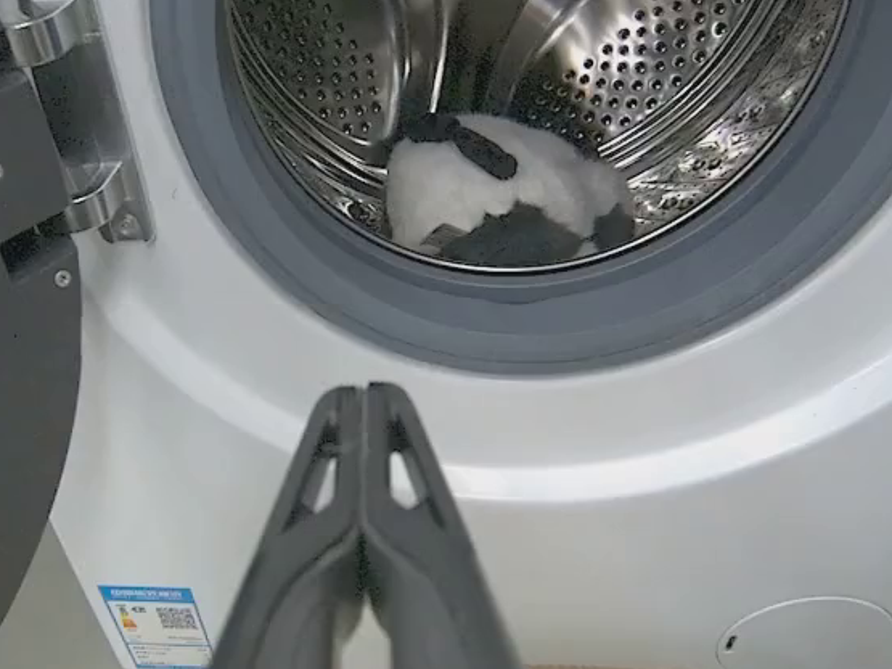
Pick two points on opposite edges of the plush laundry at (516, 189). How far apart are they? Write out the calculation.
Actual size: about 17.4 cm
Edge pixels: (384, 189), (626, 189)
Size in the image = 626 - 384 = 242 px
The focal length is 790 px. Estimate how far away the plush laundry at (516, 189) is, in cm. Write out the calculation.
Distance = focal length * actual size / size in the image = 790 * 17.4 / 242 = 56.8 cm
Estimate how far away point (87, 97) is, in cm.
35.6
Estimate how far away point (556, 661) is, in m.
0.563
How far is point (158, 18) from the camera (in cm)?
33.7
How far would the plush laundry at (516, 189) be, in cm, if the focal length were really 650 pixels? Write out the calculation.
Distance = focal length * actual size / size in the image = 650 * 17.4 / 242 = 46.7 cm
